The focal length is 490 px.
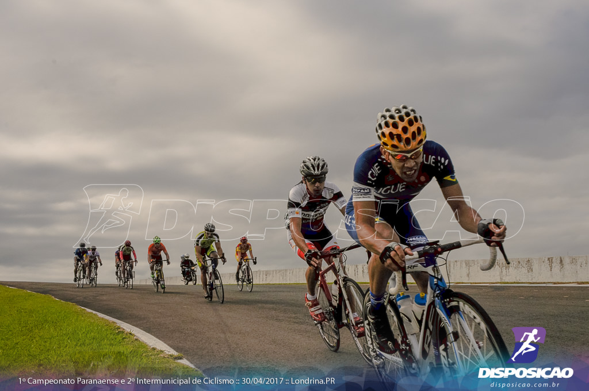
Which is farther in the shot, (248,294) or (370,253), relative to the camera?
(248,294)

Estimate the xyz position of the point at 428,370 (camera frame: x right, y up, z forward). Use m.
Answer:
(1.05, -1.36, 3.86)

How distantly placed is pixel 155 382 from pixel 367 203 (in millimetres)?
2813

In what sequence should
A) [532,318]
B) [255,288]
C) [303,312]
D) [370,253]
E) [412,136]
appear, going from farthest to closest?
[255,288] → [303,312] → [532,318] → [370,253] → [412,136]

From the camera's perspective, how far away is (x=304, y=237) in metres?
7.03

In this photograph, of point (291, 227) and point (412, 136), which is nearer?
point (412, 136)

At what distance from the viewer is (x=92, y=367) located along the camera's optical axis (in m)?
5.64

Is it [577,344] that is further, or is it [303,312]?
[303,312]

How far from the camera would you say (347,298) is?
608 cm

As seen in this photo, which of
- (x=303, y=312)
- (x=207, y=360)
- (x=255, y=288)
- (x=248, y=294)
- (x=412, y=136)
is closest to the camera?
(x=412, y=136)

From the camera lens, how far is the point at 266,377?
5.30m

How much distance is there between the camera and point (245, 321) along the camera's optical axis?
9.86 meters

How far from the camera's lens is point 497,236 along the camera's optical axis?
3.36 meters

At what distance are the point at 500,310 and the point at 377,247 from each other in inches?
303

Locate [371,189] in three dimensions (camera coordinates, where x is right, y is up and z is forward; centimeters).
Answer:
(66, 5, 426)

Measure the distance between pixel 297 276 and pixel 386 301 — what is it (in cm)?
2505

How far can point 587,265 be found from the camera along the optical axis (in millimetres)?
17188

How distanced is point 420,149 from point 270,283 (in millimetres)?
28320

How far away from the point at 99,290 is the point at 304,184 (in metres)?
17.7

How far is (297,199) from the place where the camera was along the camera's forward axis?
21.8 feet

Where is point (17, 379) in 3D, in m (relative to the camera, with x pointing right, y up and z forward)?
(-2.97, -1.97, 5.31)

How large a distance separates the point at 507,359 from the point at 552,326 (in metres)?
5.98

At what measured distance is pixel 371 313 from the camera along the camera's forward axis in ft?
14.8
